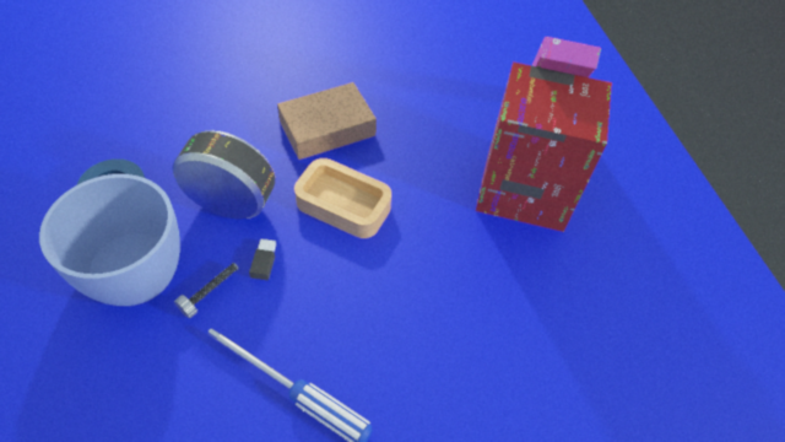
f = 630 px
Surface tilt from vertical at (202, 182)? approx. 0 degrees
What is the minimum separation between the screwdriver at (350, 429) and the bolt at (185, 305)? approx. 21 millimeters
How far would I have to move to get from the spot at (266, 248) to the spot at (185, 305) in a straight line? approx. 85 millimeters
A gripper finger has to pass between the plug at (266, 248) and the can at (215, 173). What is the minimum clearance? approx. 23 millimeters
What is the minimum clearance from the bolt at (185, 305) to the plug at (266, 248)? approx. 10 millimeters
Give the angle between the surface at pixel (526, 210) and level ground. approx. 90 degrees
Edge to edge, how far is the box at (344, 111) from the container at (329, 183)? approx. 24 millimeters
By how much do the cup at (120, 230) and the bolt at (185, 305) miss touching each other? approx. 17 millimeters
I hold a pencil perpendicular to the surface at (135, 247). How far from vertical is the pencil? approx. 0 degrees
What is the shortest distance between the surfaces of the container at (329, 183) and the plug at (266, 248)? approx. 45 millimeters
